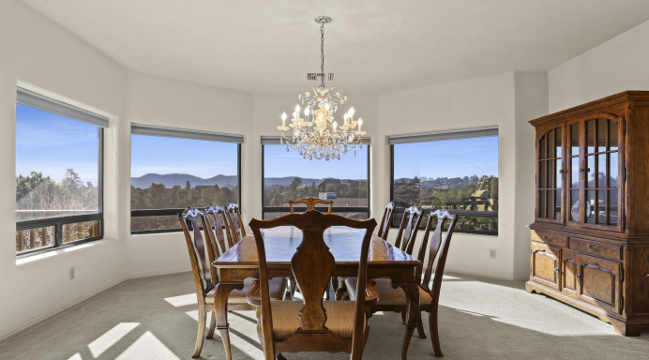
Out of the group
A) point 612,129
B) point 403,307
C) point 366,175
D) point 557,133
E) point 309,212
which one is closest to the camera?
point 309,212

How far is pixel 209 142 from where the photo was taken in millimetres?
6162

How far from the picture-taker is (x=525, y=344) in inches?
119

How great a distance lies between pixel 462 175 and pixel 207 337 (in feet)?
13.8

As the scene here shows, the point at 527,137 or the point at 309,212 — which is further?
the point at 527,137

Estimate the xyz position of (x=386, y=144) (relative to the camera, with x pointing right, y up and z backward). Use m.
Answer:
(0.97, 0.54, -6.56)

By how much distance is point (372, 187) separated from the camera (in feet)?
21.7

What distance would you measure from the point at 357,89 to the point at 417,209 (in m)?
3.38

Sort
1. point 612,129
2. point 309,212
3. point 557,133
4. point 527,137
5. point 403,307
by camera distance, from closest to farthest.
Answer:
point 309,212 < point 403,307 < point 612,129 < point 557,133 < point 527,137

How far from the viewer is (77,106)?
4339 millimetres

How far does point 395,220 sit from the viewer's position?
6.62m

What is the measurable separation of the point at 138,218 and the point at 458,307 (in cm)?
406

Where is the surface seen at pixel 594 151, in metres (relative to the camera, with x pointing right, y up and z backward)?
(2.43, 0.26, -3.79)

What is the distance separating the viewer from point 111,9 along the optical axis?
3507 mm

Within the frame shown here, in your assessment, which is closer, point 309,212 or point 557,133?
point 309,212

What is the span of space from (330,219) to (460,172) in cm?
454

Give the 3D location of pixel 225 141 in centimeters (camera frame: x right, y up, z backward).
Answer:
(-146, 57, -620)

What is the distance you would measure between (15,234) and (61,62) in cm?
162

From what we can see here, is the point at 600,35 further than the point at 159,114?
No

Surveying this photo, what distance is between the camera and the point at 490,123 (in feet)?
18.1

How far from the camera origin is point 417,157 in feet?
20.9

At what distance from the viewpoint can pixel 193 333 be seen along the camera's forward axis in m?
3.21

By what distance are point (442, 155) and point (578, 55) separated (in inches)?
82.3
